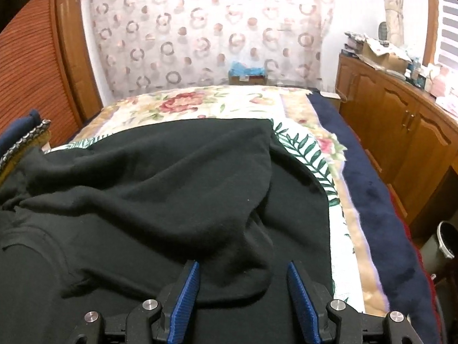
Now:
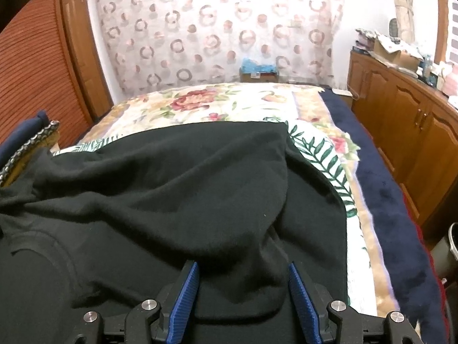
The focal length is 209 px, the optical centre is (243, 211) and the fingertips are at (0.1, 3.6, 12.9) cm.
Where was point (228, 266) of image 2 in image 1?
[214, 250]
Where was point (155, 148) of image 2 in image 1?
[144, 143]
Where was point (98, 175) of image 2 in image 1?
[89, 169]
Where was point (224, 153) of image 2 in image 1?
[210, 147]
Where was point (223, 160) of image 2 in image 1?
[209, 153]
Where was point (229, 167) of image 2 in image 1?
[215, 160]
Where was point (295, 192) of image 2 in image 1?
[279, 183]
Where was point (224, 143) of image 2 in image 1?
[210, 138]
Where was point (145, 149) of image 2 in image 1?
[134, 145]
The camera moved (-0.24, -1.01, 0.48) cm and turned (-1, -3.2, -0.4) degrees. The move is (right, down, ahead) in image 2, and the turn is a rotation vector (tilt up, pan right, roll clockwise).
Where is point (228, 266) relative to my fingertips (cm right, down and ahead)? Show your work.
Same point in image 1: (214, 250)
Lens distortion: too large to triangulate
Depth ≈ 11.0 cm
Right of the camera = (x − centre x) × depth / focal length = (228 − 243) × 11.0 / 209 = -0.8 cm
Down from the camera = (y − centre y) × depth / focal length = (266 − 211) × 11.0 / 209 = 2.9 cm
From the fingertips = (right, down, depth) − fingertips = (-0.8, 2.9, 11.0) − (0.1, 3.6, 12.9) = (-0.9, -0.7, -1.9) cm
Is that point where the fingertips would close? maybe
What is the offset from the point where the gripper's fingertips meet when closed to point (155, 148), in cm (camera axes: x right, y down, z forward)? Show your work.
Same point in image 1: (144, 143)
Lens distortion: too large to triangulate
Depth ≈ 15.2 cm
Right of the camera ≈ -7.0 cm
Down from the camera ≈ -5.0 cm
From the fingertips = (right, down, depth) − fingertips = (-7.0, -5.0, 15.2) − (0.1, 3.6, 12.9) = (-7.1, -8.6, 2.3) cm
Is that point where the fingertips would close? no
